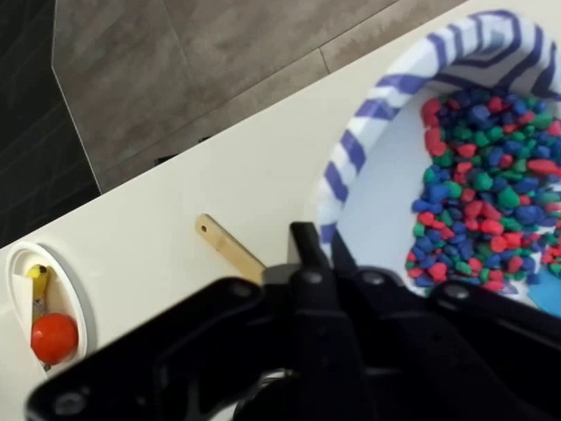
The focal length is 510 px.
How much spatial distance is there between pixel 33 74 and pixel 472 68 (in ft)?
8.080

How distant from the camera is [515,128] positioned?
0.209m

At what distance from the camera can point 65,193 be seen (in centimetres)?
232.9

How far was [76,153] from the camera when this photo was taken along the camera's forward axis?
7.235 ft

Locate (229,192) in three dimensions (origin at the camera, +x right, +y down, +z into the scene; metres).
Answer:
(-0.054, -0.019, 0.532)

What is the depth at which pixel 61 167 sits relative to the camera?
7.556 feet

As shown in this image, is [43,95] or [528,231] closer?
[528,231]

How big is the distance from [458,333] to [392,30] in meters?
1.321

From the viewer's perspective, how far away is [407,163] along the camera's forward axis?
0.212m

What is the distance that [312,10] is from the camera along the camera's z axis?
142.1 centimetres

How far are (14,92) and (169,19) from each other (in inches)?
45.03

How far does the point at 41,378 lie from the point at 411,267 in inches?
34.93

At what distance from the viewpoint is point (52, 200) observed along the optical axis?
7.935ft

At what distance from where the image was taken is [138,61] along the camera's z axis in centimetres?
186.6

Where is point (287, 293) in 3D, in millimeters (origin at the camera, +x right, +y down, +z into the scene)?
(2, 20, 126)

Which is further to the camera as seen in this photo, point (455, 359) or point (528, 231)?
point (528, 231)

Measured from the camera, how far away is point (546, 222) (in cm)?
22.0

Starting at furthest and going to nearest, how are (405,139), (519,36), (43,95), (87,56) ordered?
1. (43,95)
2. (87,56)
3. (405,139)
4. (519,36)

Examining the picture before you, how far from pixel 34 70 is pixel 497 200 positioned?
8.023ft

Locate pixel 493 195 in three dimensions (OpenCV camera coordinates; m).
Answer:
(0.087, -0.006, 0.221)

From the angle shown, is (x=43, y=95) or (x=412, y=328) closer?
(x=412, y=328)

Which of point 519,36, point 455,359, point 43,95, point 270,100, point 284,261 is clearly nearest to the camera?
point 455,359

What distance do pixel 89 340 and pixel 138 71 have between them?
1355mm
